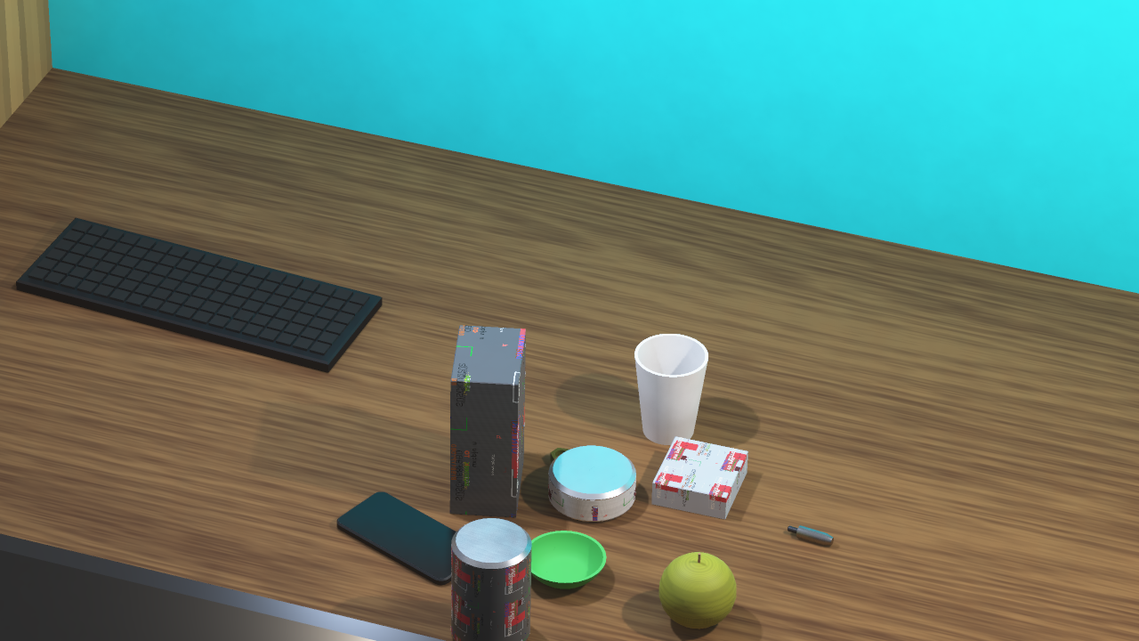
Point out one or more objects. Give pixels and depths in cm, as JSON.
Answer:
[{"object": "box", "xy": [487, 420], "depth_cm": 392.9}, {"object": "plug", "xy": [811, 535], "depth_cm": 396.6}]

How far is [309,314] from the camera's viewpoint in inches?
166.85

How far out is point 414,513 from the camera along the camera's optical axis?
13.073ft

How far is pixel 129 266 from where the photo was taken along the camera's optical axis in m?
4.300

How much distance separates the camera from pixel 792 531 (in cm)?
397.7

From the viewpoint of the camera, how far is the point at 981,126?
14.035 feet

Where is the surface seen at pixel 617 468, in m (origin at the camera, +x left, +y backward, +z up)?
(-0.046, -4.005, -0.144)

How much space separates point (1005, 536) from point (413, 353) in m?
0.647

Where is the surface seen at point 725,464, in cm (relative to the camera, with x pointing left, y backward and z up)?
(-15.2, -402.6, -14.0)

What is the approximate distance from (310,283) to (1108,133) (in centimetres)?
83.8

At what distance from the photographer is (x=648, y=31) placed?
14.274 feet

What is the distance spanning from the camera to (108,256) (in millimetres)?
4313

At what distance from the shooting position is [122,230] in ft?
14.303

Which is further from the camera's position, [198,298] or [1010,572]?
[198,298]

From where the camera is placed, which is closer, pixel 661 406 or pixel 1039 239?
pixel 661 406

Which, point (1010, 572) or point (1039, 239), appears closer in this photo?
point (1010, 572)

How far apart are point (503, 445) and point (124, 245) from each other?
23.37 inches

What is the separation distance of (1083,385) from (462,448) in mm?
672
